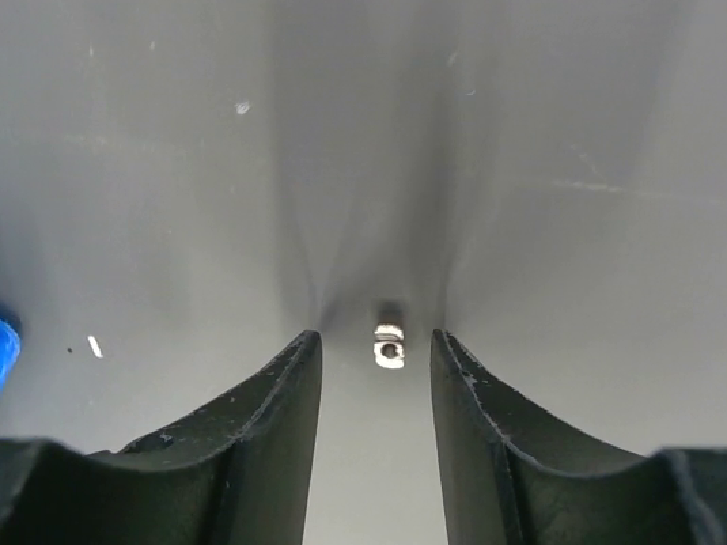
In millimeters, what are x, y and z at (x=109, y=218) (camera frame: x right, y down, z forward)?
(-66, -14, 140)

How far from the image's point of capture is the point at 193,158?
5.12 inches

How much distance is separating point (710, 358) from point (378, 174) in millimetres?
110

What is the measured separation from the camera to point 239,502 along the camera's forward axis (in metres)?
0.062

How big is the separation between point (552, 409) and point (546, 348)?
0.082ft

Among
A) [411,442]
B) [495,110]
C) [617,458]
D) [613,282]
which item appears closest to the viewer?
[617,458]

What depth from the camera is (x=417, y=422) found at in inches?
6.71

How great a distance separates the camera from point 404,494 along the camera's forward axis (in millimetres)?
190

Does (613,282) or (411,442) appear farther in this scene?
(411,442)

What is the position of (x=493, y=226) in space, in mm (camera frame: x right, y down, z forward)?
(33, -12, 133)

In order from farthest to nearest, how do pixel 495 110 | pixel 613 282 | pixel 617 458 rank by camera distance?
1. pixel 613 282
2. pixel 495 110
3. pixel 617 458

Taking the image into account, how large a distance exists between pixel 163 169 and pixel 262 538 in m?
0.092

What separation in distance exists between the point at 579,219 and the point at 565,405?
0.064 meters

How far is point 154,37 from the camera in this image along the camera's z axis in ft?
0.381

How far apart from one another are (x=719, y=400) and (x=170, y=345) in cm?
16.7

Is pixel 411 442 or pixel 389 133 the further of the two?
pixel 411 442

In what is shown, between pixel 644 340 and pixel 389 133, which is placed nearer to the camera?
pixel 389 133

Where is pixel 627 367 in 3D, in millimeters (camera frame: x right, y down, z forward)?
(78, 28, 153)

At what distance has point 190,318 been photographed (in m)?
0.156

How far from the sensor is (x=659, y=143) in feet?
0.390

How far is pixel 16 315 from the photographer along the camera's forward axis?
16.0 centimetres

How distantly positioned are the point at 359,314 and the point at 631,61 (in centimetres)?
9.1

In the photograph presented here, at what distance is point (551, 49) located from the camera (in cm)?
11.1
